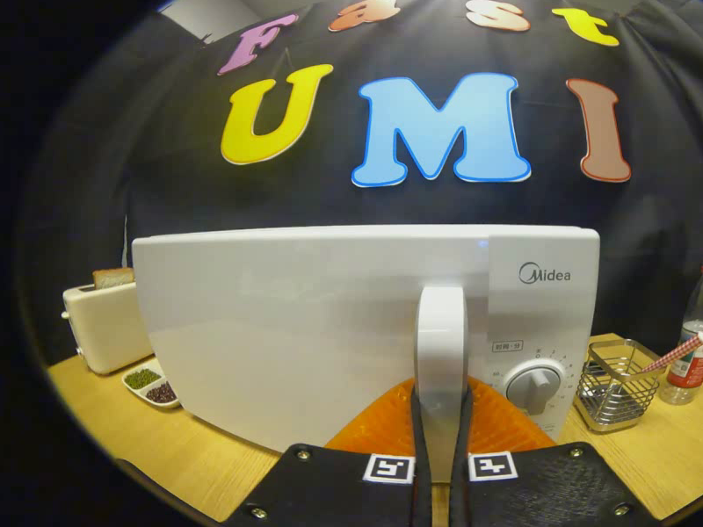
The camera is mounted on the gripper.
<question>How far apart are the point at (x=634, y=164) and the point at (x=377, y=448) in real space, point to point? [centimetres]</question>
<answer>My estimate is 71.4 cm.</answer>
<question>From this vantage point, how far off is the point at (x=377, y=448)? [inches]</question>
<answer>I'd estimate 3.0 in.</answer>
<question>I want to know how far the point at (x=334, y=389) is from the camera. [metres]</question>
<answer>Its depth is about 0.155 m.</answer>
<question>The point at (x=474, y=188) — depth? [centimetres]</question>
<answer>It's roughly 46.8 cm from the lens.</answer>
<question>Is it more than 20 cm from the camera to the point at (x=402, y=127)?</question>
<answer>yep</answer>
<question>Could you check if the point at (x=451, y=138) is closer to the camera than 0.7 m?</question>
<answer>yep</answer>
